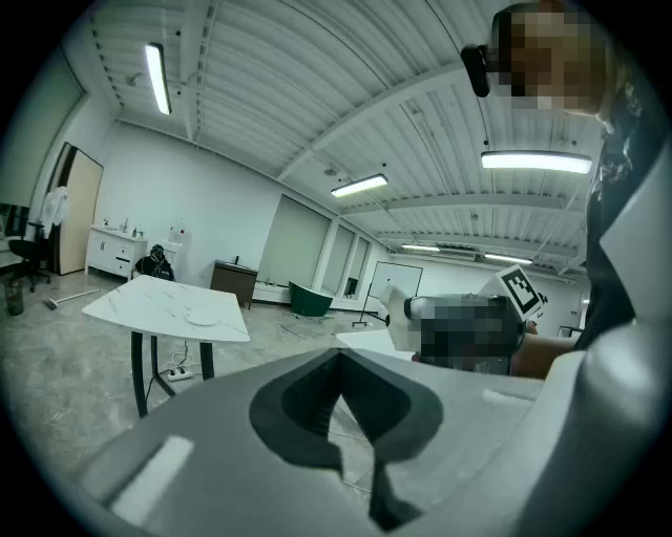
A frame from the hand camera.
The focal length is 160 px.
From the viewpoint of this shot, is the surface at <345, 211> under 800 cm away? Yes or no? Yes
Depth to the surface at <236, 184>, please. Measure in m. It's 2.670 m away.
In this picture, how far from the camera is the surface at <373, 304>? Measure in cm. 550.6 cm.
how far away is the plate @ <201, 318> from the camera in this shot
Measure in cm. 56.9 cm, roughly.
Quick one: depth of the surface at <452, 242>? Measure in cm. 353.9 cm or so.
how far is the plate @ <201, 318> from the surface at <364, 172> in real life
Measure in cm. roughly 287.2 cm
